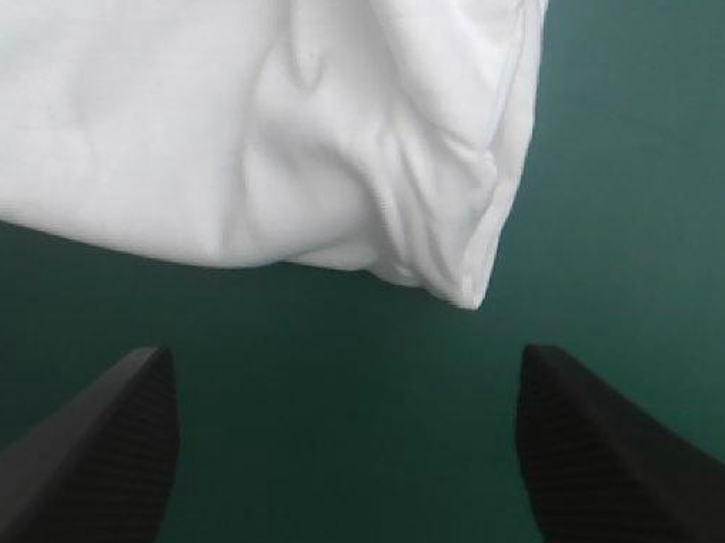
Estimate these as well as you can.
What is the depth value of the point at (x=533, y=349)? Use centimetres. 11.9 cm
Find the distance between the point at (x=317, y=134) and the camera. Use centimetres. 17.5 cm
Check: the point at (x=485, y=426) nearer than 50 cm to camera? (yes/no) yes
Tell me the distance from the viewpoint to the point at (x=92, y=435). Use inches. 3.5 in
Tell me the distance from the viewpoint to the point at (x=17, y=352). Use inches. 8.3 in
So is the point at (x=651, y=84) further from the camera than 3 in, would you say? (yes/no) yes
